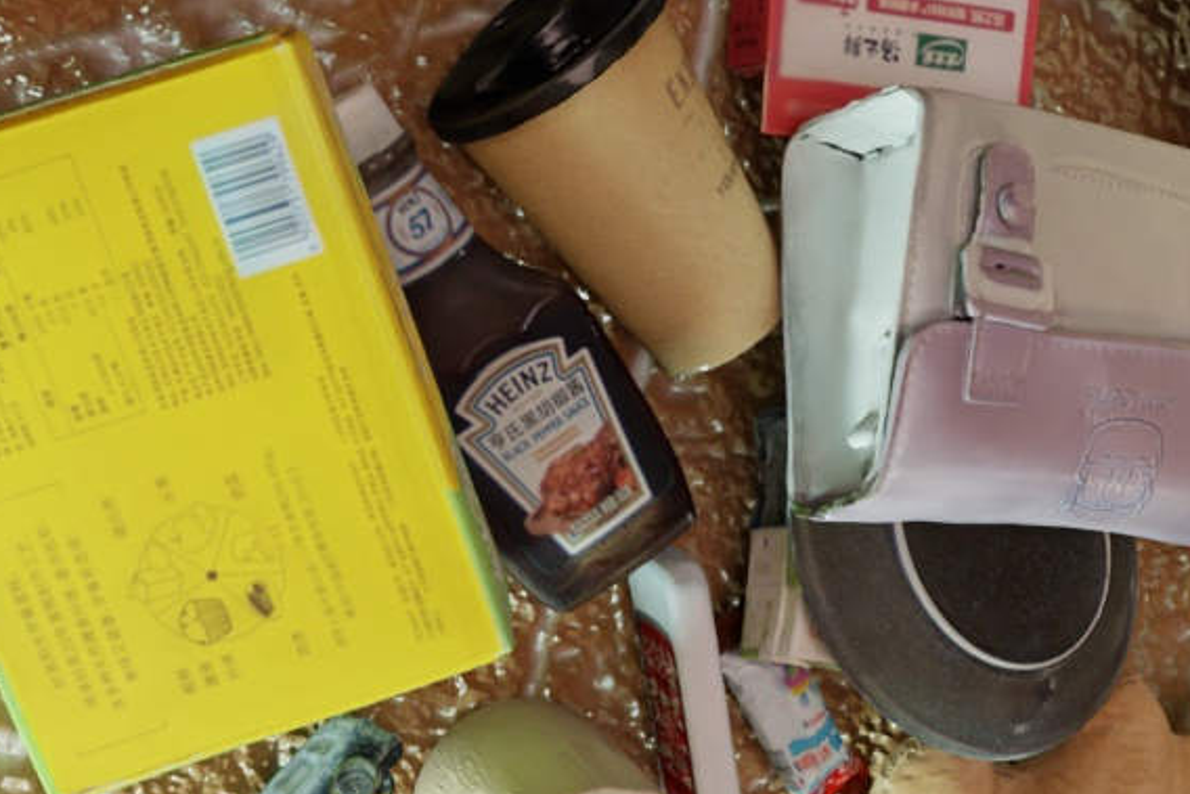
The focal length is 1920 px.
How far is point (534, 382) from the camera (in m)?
0.659
